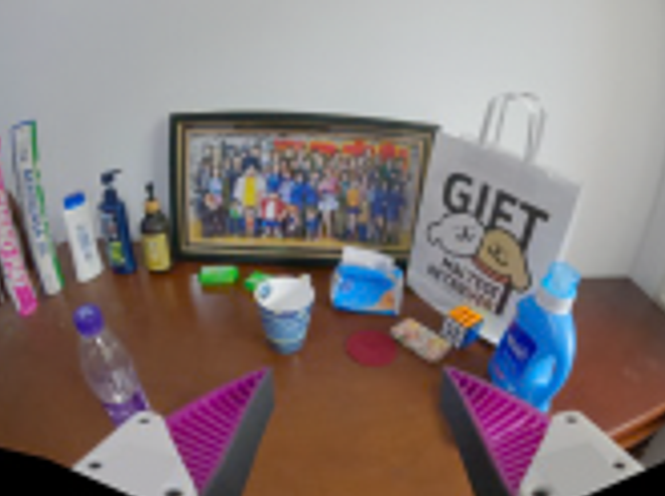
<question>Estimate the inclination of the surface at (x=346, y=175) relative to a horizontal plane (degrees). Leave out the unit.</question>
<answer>78</answer>
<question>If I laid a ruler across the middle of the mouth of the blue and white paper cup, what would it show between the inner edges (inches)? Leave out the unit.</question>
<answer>3.3</answer>
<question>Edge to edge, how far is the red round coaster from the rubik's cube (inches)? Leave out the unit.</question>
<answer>3.6</answer>
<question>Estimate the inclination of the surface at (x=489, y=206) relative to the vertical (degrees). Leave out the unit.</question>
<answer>0</answer>
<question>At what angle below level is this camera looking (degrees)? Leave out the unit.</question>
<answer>28</answer>
